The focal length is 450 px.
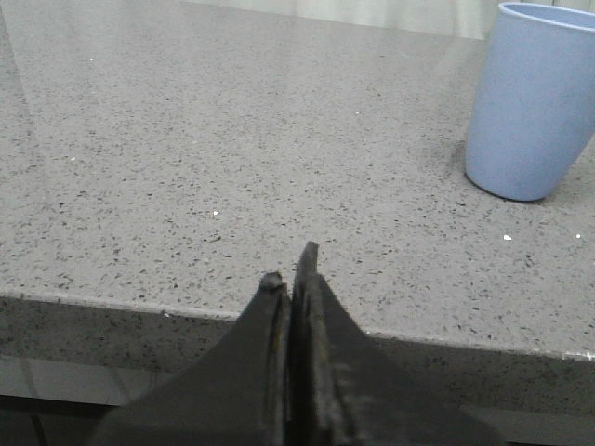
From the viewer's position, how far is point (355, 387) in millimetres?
65

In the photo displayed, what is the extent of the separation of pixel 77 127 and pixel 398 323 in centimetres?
24.5

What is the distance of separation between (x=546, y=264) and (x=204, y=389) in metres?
0.223

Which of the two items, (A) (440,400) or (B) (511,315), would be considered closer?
(A) (440,400)

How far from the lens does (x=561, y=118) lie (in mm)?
248

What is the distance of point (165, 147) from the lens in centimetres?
29.8

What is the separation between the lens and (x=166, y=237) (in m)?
0.219

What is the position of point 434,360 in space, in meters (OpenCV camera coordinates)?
(0.055, 0.064, 0.185)

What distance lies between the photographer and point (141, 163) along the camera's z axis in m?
0.276

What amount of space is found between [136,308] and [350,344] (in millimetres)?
127

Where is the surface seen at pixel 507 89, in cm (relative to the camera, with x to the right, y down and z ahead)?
(11.6, -6.3, 25.5)

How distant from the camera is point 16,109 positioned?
321 millimetres

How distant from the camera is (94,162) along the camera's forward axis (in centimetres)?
27.1

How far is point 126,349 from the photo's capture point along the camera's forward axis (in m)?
0.188

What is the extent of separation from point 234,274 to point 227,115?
18.4 centimetres

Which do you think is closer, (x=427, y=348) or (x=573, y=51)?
(x=427, y=348)

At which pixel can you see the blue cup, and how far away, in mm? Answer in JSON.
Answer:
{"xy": [530, 100], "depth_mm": 248}
